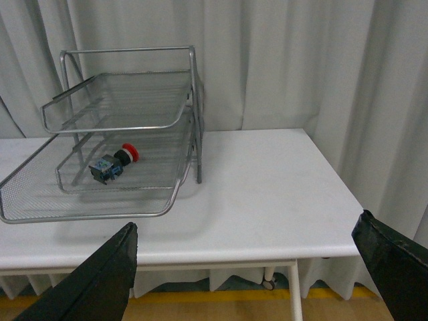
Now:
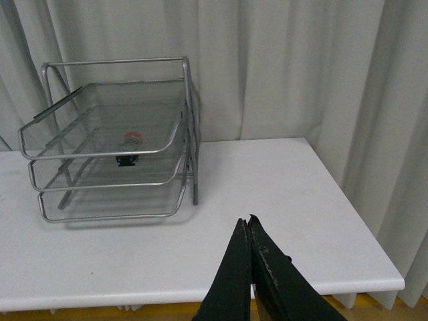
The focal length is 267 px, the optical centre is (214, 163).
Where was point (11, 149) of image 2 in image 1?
[25, 136]
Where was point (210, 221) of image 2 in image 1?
[212, 196]
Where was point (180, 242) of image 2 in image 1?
[185, 213]
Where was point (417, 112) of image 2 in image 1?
[407, 101]
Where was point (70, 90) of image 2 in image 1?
[84, 79]
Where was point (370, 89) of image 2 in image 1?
[363, 81]
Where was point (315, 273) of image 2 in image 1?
[308, 239]
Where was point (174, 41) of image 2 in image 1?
[181, 34]
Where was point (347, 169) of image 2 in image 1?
[343, 158]
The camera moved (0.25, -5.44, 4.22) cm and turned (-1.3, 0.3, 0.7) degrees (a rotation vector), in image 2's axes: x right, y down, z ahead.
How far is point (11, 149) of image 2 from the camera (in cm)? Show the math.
Same point in image 1: (25, 136)
Lens distortion: small
Without the rotation = (25, 136) rotated by (1.3, -0.3, -0.7) degrees = (22, 132)
Disparity in y = 132 − 149 = -17 px
Pixels from centre = 132 − 163 = -31 px
Depth = (focal length × move down − pixels from centre × move ahead) ÷ disparity = (267 × (-5.44) − (-31) × 4.22) ÷ (-17) = (-1452.48 − (-130.82)) ÷ (-17) = -1321.66 ÷ (-17) = 77.7 cm
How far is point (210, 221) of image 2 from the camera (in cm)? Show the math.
Same point in image 1: (212, 196)
Lens distortion: small
Without the rotation = (212, 196) rotated by (1.3, -0.3, -0.7) degrees = (211, 190)
Disparity in y = 190 − 221 = -31 px
Pixels from centre = 190 − 163 = 27 px
Depth = (focal length × move down − pixels from centre × move ahead) ÷ disparity = (267 × (-5.44) − 27 × 4.22) ÷ (-31) = (-1452.48 − 113.94) ÷ (-31) = -1566.42 ÷ (-31) = 50.5 cm
